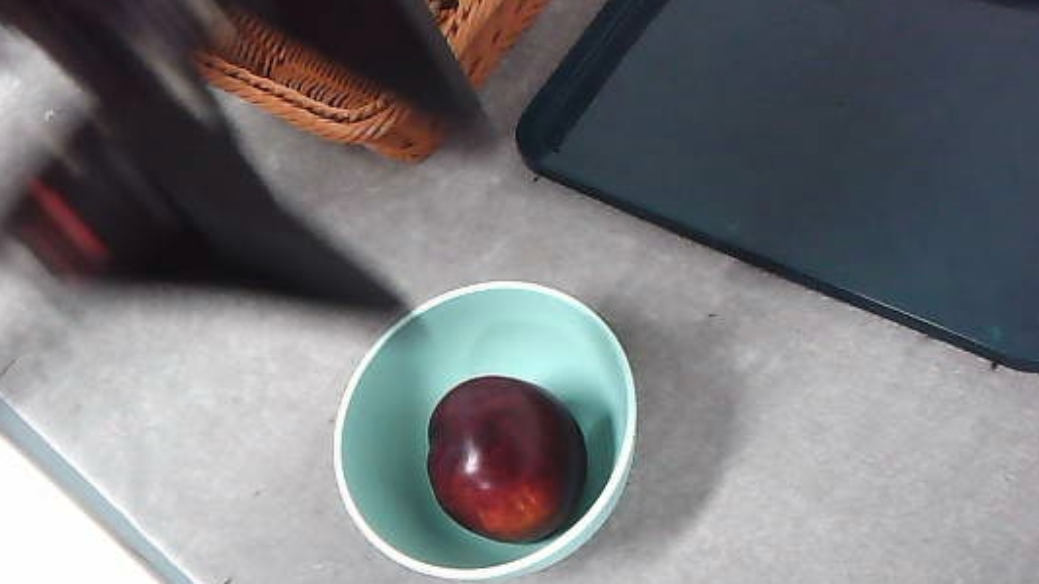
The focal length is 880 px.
How far should the jaws open to grab the plum in centimetres? Digits only. Answer: 6.0
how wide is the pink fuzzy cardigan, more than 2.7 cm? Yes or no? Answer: pink fuzzy cardigan not visible
